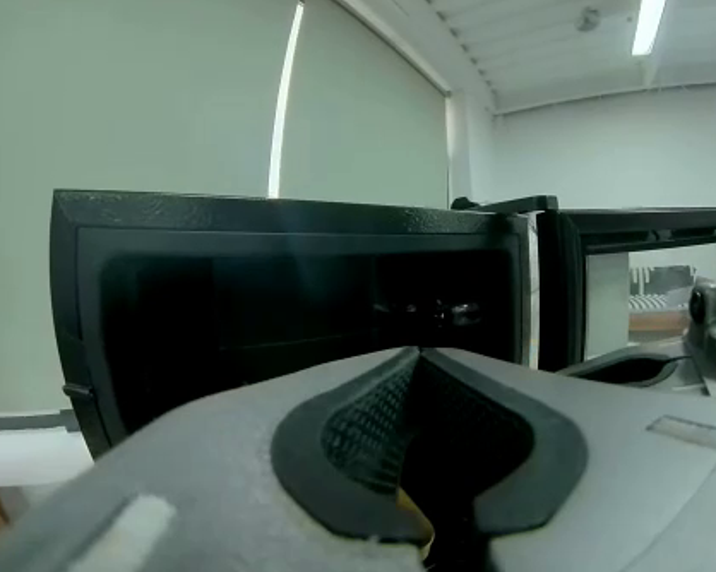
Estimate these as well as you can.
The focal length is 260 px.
- Estimate the camera's range to pixel (307, 148).
1. 1 ft
2. 4 ft
3. 3 ft
4. 2 ft
- 2. 4 ft
- How far away does pixel (571, 185) sit from the point where this was shot?
1. 4 ft
2. 2 ft
3. 13 ft
4. 7 ft
- 4. 7 ft
- Can you tell me whether pixel (381, 21) or pixel (454, 96) is closer to the camera?
1. pixel (454, 96)
2. pixel (381, 21)
- 2. pixel (381, 21)
- Which has the lower depth value, pixel (411, 119) or pixel (321, 220)?
1. pixel (411, 119)
2. pixel (321, 220)
- 2. pixel (321, 220)
- Estimate the distance from the camera to pixel (643, 173).
1. 5 ft
2. 9 ft
- 1. 5 ft
